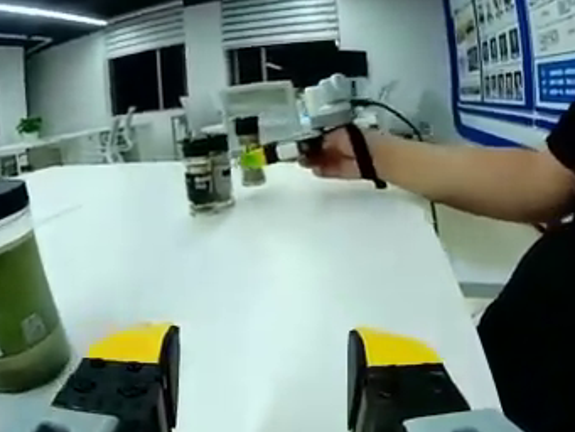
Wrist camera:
Question: What distance separates point (537, 130) from the camera in inches?
Answer: 73.5

Question: Less than 25 in between the lens and the white table at (275, 260)?
Answer: yes

Question: closer to camera: the blue notice board at (528, 24) or the dark-lidded small jar at (208, 174)?
Answer: dark-lidded small jar

Question: how far away is the dark-lidded small jar at (208, 174) from point (422, 333)
(in inches)
Answer: 13.9

Question: Order the small spice jar at (252, 157) and point (317, 375) by distance to the camera: which is closest?
Answer: point (317, 375)

Question: Estimate the distance that separates the blue notice board at (528, 24) and point (537, 130). (in inches)
Answer: 27.7

Question: If I drew a straight line from the small spice jar at (252, 157) to the white table at (275, 260), how long would it be in inches?
Answer: 8.0

